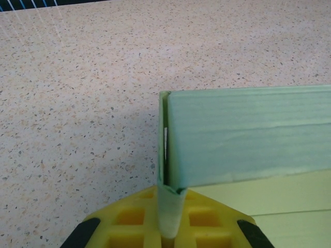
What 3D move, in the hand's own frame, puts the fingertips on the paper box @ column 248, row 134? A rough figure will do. Your fingertips get to the paper box @ column 248, row 134 if you move the hand 0.02 m right, 0.04 m up and 0.02 m back.
